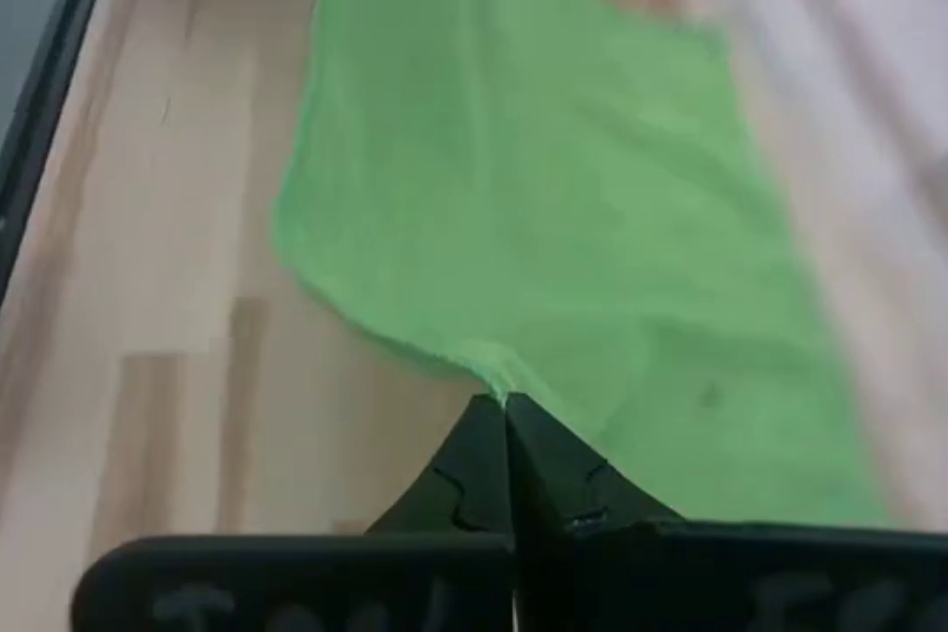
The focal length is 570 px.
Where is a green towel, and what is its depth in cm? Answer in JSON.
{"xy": [529, 222], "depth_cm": 30.4}
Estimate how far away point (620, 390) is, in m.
0.264
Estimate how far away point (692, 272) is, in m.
0.301
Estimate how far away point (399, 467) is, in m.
0.235
